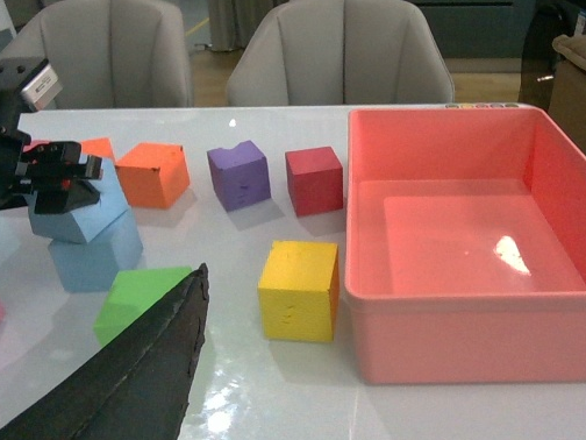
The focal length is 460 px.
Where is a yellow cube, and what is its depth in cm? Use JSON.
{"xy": [299, 289], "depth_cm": 37.5}
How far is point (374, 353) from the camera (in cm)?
34.2
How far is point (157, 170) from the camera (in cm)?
55.9
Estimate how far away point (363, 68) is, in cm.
105.9
